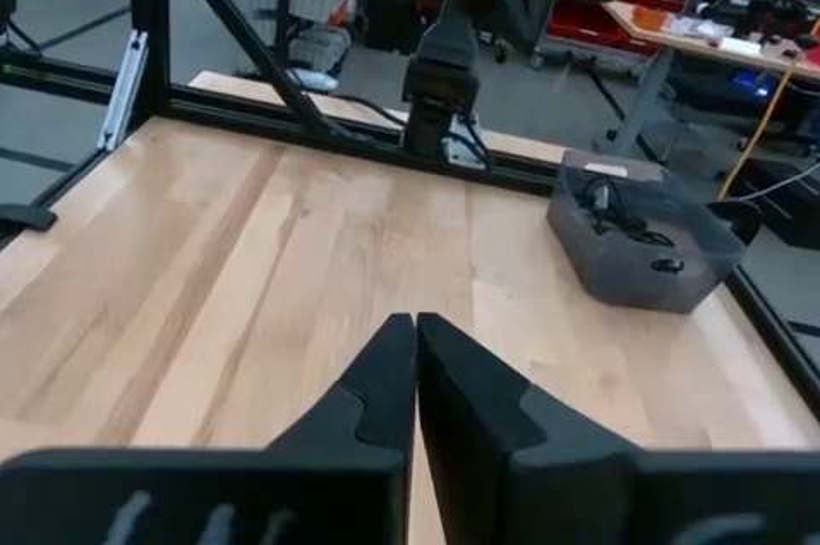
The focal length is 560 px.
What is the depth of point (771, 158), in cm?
308.1
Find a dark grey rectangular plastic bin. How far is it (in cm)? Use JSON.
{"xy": [620, 264], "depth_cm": 52.6}
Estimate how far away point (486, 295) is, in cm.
53.0
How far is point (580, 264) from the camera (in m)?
0.573
